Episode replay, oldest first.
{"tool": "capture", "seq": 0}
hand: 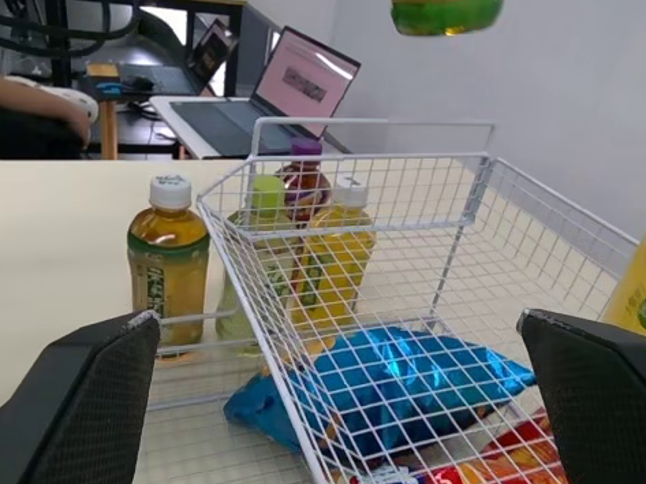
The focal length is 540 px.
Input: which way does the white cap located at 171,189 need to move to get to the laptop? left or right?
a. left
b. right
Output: b
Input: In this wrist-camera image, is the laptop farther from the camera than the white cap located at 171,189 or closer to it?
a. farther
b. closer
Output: a
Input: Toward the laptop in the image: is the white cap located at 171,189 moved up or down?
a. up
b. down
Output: a
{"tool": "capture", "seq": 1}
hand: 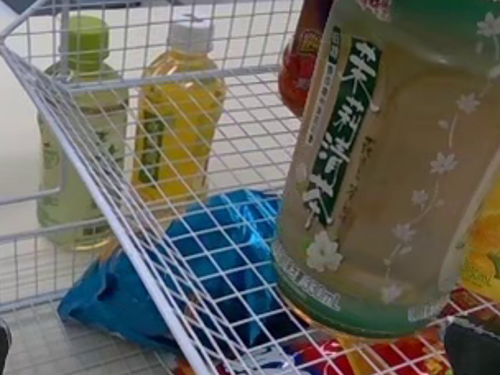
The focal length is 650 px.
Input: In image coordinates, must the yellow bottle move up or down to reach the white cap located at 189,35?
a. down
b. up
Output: b
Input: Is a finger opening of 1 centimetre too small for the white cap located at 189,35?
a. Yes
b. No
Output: a
